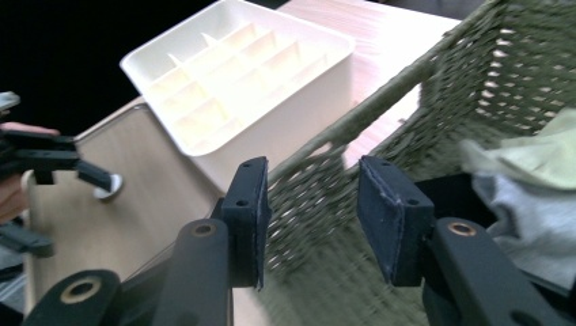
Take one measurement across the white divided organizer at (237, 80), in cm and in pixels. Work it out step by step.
Actual span ≈ 19.9 cm
Edges: (169, 133), (320, 26)
Span in the image = √((320 - 169)² + (133 - 26)²) = 185 px
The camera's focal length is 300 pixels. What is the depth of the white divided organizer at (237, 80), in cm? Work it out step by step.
Distance = focal length × actual span / span in the image = 300 × 19.9 / 185 = 32.3 cm
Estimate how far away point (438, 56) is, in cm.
19.2
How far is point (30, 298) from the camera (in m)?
0.293
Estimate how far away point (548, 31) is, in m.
0.203
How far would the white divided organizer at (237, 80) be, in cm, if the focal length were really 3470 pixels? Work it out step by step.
Distance = focal length × actual span / span in the image = 3470 × 19.9 / 185 = 373.3 cm
